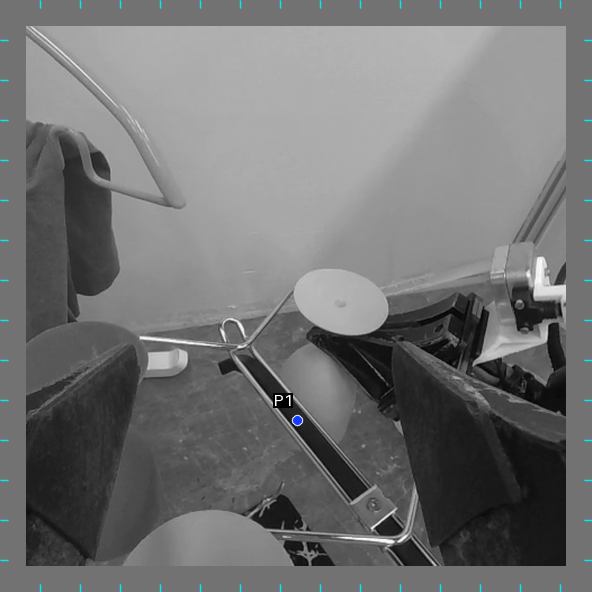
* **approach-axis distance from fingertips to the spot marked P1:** 3 centimeters
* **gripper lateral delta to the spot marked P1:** 2 centimeters right
